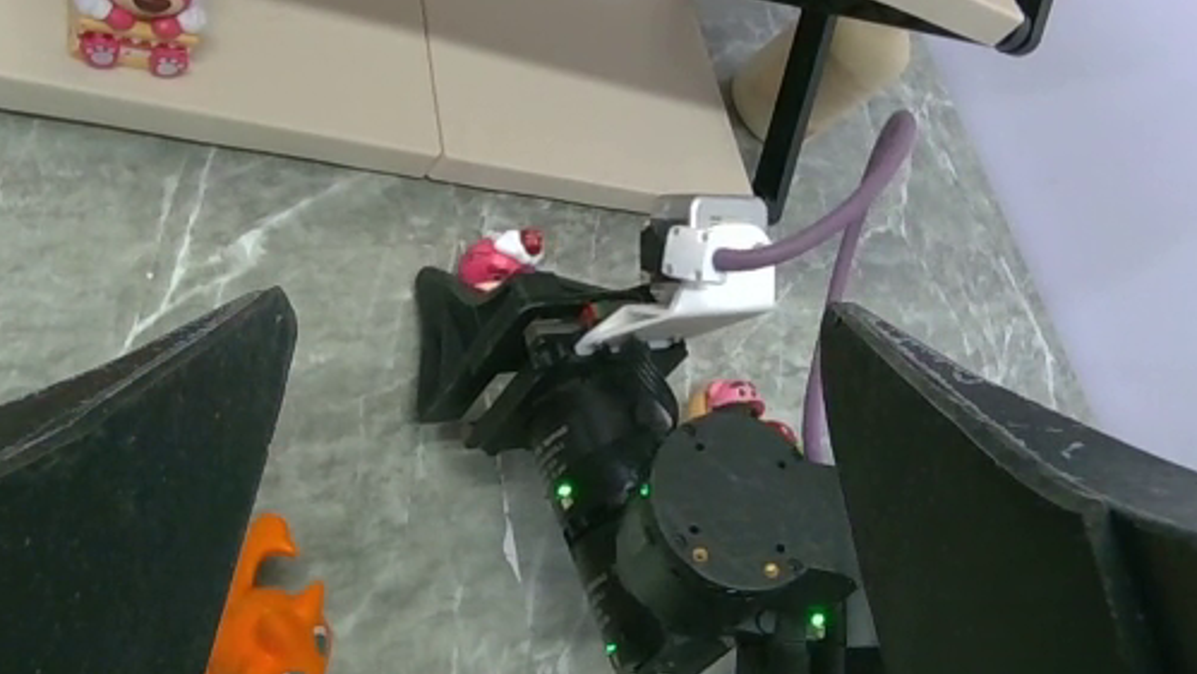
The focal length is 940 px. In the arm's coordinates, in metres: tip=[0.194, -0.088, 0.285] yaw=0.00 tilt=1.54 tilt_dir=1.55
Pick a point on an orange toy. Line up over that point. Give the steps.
Orange toy: pixel (269, 658)
Where the gripper would land: (134, 635)
Gap right in the picture ≈ 0.033 m
Gap up in the picture ≈ -0.012 m
Picture right, in the arm's axes = (cos(yaw), sin(yaw)) = (cos(0.00), sin(0.00)) = (1.000, 0.000)
Picture up, in the arm's axes = (-sin(yaw), cos(yaw)) = (0.000, 1.000)
Move = gap right · picture right + gap up · picture up = 0.033 · (1.000, 0.000) + (-0.012) · (0.000, 1.000) = (0.033, -0.012) m
New position = tip + move = (0.194, -0.088) + (0.033, -0.012) = (0.227, -0.100) m
Length of the move = √(0.033² + (-0.012)²) = 0.035 m
Already lined up (within 0.02 m)? 0.035 ≥ 0.02, so no
